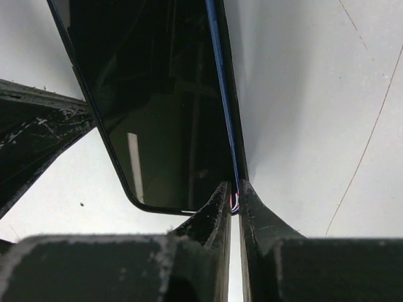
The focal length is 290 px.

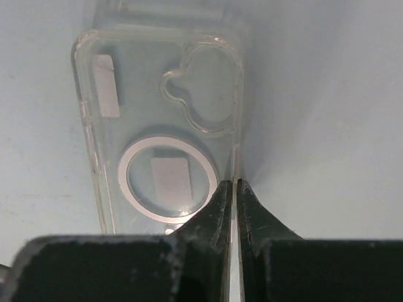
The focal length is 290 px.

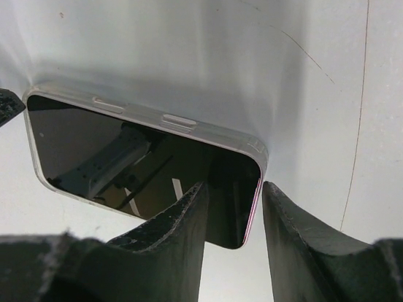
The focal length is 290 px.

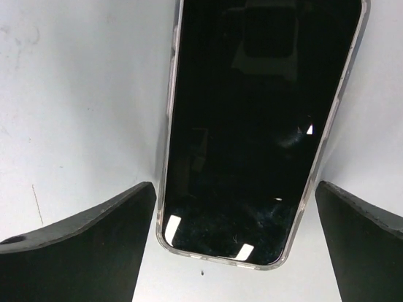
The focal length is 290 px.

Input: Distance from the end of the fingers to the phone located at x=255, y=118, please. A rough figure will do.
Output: 4 cm.
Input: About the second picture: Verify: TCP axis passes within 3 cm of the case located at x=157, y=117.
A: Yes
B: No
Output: B
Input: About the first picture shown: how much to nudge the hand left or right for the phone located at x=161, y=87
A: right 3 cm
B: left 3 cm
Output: B
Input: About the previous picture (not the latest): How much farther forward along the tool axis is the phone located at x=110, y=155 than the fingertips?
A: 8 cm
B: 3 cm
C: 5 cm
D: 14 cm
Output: B
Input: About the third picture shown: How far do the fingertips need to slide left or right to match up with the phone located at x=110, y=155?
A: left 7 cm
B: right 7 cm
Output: A
